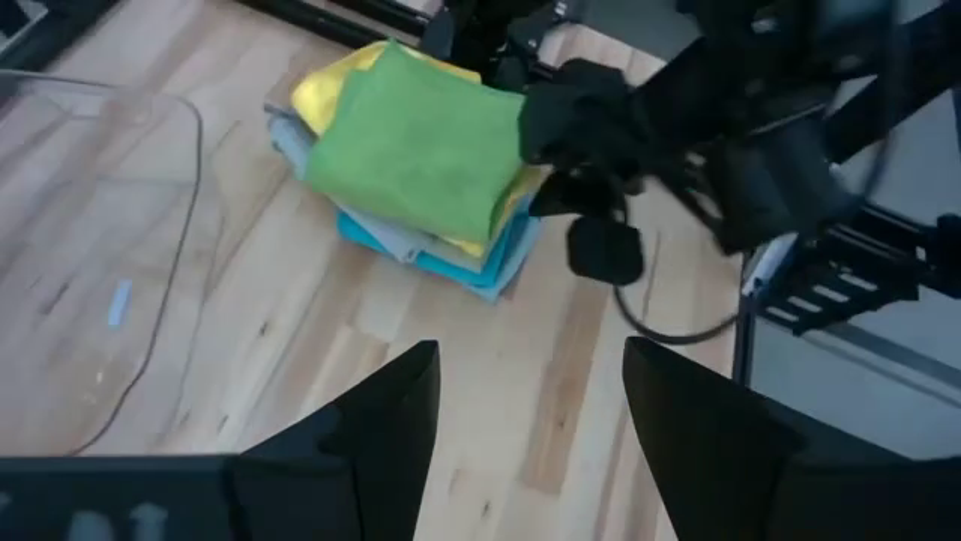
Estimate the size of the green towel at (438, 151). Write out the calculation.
Real size ~ 14.5 cm
Opposite edges: (339, 111), (511, 181)
Size in the image = sqrt((511 - 339)**2 + (181 - 111)**2) = 186 px
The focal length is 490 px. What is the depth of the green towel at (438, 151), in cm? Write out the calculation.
Depth = focal length * real size / size in the image = 490 * 14.5 / 186 = 38.2 cm
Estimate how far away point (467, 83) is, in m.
0.41
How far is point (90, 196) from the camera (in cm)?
41.9
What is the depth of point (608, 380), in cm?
45.1
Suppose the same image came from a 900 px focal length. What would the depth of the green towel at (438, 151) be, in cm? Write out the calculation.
Depth = focal length * real size / size in the image = 900 * 14.5 / 186 = 70.2 cm
